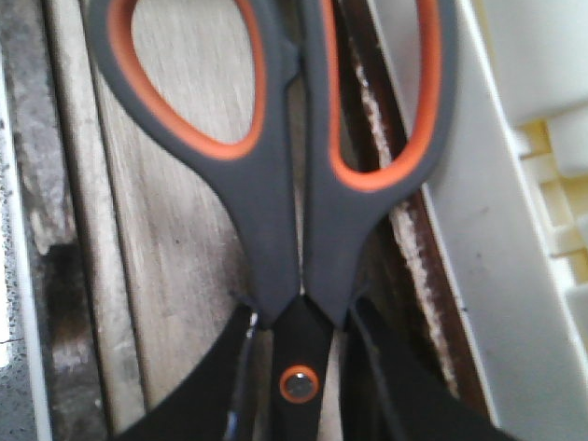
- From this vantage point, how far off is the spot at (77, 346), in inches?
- Approx. 4.3 in
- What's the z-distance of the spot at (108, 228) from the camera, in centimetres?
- Approx. 13.0 cm
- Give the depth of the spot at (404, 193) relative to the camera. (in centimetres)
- Approx. 10.3 cm
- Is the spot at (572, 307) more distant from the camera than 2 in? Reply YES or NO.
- YES
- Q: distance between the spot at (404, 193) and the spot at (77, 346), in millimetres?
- Approx. 84 mm
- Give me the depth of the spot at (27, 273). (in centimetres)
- Approx. 10.8 cm
